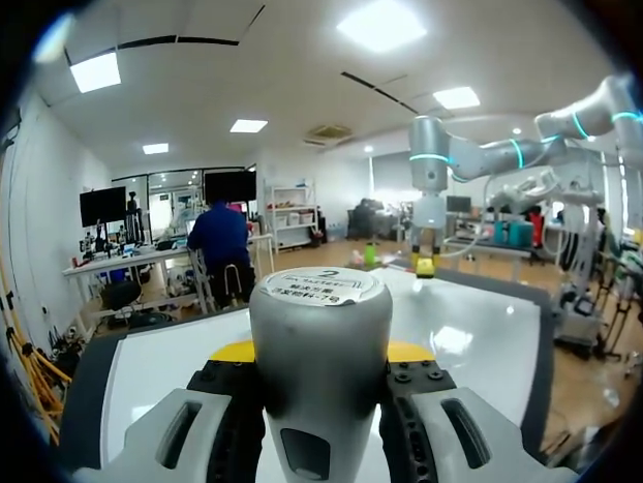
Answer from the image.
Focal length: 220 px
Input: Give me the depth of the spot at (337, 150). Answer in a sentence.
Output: The distance from the camera to the spot at (337, 150) is 538 cm.
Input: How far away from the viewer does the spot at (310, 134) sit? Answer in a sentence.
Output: The camera sees the spot at (310, 134) at a depth of 438 cm.
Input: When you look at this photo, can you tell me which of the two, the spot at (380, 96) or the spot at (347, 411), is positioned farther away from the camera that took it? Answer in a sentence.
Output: As for the spot at (380, 96) and the spot at (347, 411), the farther away is the spot at (380, 96).
